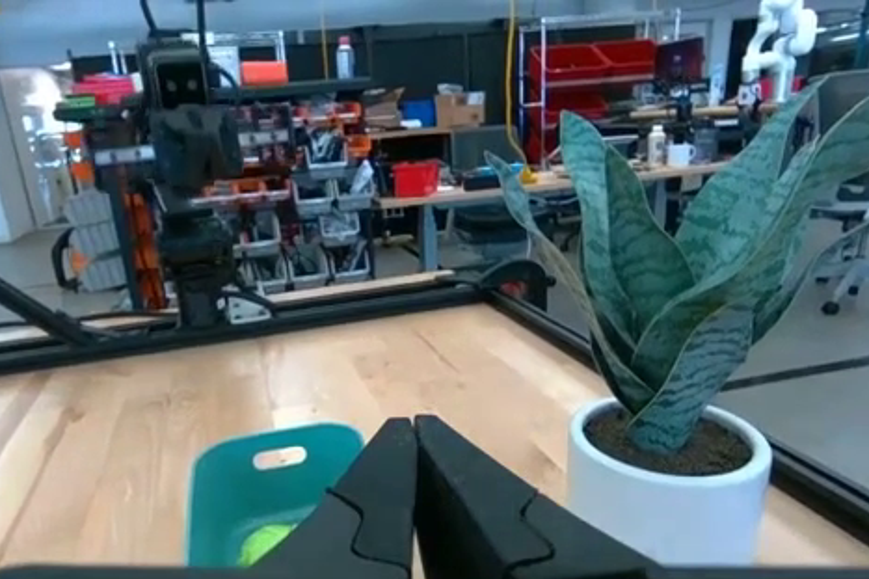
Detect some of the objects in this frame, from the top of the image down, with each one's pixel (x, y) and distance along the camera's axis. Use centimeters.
- red plastic bin: [626, 58], 370.8 cm
- red plastic bin: [574, 62], 360.5 cm
- red tool rack: [581, 77], 362.4 cm
- cardboard box: [453, 108], 355.7 cm
- cardboard box: [382, 108], 352.6 cm
- white bottle: [657, 136], 267.7 cm
- red plastic bin: [415, 179], 248.3 cm
- office chair: [488, 231], 308.2 cm
- teal plastic bin: [231, 498], 37.7 cm

